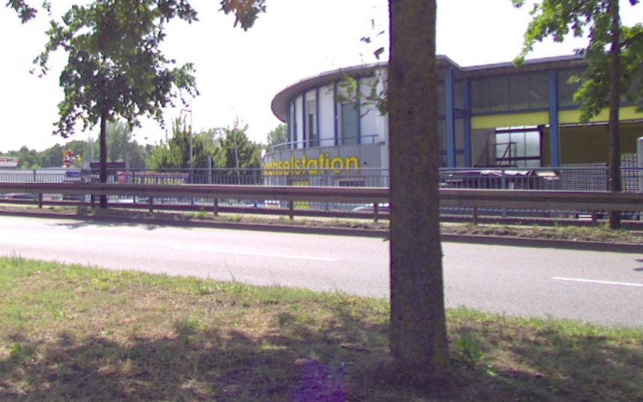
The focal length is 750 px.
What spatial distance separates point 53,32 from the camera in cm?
1921

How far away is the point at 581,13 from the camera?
49.1ft

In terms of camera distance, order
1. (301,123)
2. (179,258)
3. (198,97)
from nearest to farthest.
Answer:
(179,258) → (198,97) → (301,123)

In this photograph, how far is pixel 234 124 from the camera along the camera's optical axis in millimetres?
51586

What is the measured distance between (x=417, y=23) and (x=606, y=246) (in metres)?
9.37

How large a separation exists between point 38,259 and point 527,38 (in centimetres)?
1041

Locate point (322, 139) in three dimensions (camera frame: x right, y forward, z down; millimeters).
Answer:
(-64, 32104, -2533)

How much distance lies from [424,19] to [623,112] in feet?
82.0

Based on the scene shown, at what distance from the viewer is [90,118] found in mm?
20048

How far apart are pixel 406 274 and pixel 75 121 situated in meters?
13.9

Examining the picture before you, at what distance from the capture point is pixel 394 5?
4.46 m

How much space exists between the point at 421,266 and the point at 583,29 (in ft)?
23.4

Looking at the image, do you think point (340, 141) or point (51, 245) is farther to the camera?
point (340, 141)

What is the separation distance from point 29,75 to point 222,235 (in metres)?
8.05

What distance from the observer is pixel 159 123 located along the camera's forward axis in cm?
2115

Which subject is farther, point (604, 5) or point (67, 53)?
point (67, 53)

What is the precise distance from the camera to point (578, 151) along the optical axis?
38.2m

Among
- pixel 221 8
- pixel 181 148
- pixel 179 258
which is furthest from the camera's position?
pixel 181 148

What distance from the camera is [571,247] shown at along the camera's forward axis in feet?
42.7

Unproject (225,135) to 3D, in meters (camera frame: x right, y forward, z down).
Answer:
(-6.49, 49.79, -4.23)

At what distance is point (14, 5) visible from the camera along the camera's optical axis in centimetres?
546

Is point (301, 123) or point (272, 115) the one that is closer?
point (301, 123)

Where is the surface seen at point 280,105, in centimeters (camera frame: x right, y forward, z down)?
(-205, 3590, -442)
